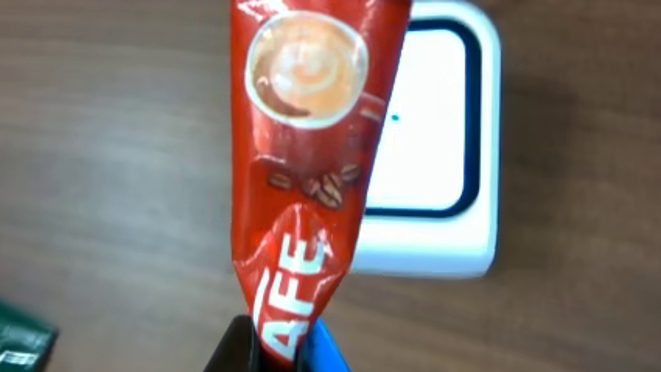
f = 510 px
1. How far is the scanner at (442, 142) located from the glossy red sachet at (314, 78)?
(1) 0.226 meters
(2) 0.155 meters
(2)
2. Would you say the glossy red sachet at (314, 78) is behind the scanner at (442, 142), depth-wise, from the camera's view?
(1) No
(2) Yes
(1)
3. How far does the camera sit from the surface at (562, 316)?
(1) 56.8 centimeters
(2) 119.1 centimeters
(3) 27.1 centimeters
(3)
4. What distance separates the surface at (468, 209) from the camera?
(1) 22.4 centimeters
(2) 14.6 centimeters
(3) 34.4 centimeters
(1)
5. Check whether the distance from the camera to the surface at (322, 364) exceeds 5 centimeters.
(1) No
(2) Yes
(2)
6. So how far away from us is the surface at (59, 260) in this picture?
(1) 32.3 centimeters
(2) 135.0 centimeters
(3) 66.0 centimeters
(1)
